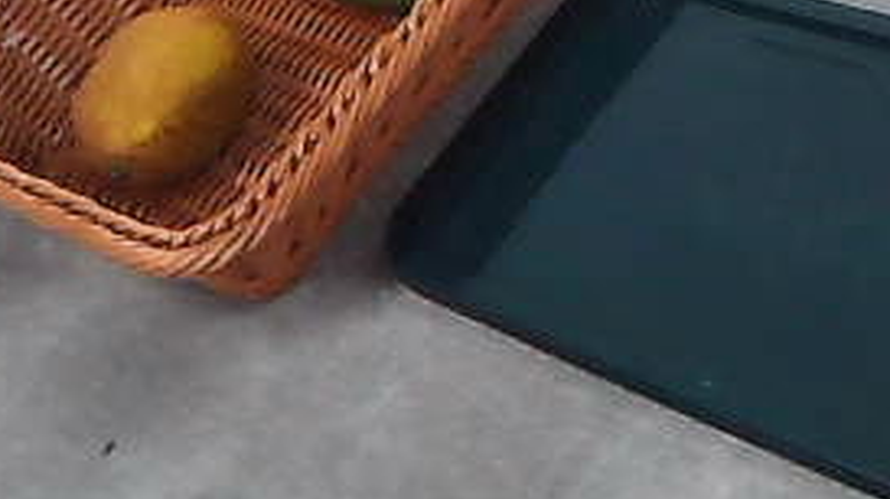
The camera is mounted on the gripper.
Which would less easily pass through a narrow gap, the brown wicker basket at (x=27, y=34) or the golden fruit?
The brown wicker basket.
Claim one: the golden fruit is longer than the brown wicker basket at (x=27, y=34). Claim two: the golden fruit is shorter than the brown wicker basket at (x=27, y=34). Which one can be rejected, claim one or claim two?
Claim one.
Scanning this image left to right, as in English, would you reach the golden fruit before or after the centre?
Before.
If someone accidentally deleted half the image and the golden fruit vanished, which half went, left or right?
Left.
